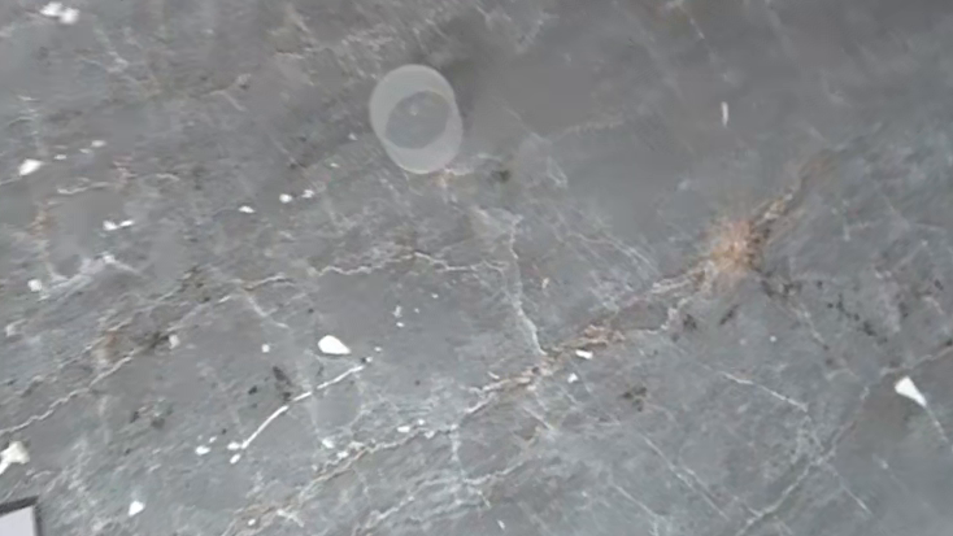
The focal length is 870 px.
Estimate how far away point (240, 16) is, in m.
0.297
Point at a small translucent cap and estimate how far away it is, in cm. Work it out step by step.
Pixel: (413, 120)
Edge pixels: (398, 66), (434, 173)
Size in pixels = √((434 - 398)² + (173 - 66)²) = 113 px
Physical size ≈ 3.5 cm
Distance = focal length · physical size / size in pixels = 870 · 3.5 / 113 = 26.9 cm
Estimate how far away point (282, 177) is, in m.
0.283
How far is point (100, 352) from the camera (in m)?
0.283
